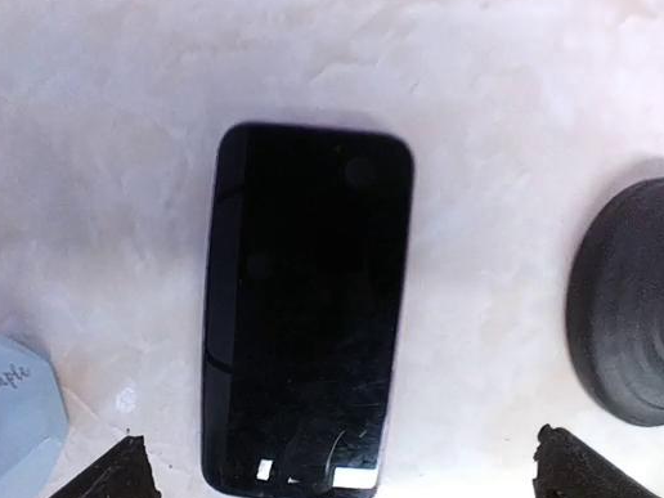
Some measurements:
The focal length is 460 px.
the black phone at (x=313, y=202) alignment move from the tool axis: Left by 0.010 meters, up by 0.028 meters
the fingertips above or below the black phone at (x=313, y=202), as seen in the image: Below
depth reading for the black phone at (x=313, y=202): 0.159 meters
